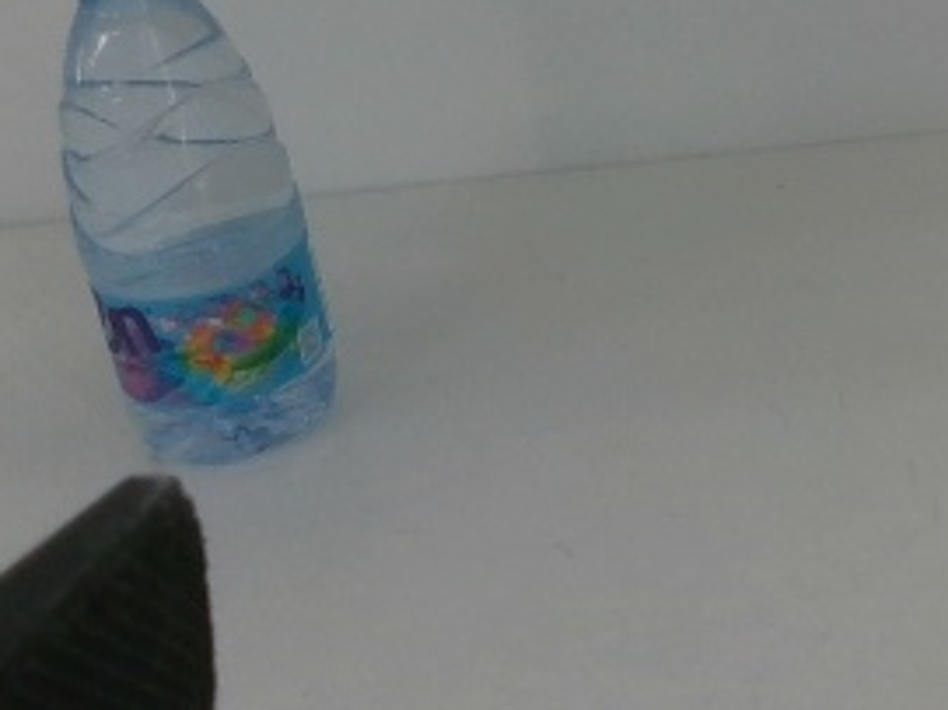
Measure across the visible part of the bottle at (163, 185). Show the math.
True size ≈ 6.2 cm
Opposite edges: (71, 214), (282, 150)
Size in pixels = √((282 − 71)² + (214 − 150)²) = 220 px
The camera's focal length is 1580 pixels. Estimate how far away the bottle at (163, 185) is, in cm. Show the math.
Distance from the camera = focal length × true size ÷ size in pixels = 1580 × 6.2 ÷ 220 = 44.5 cm
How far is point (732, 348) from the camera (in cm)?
50.8
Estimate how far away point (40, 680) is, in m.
0.088
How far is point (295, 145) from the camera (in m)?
0.656
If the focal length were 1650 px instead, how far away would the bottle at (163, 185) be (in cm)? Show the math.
Distance from the camera = focal length × true size ÷ size in pixels = 1650 × 6.2 ÷ 220 = 46.5 cm
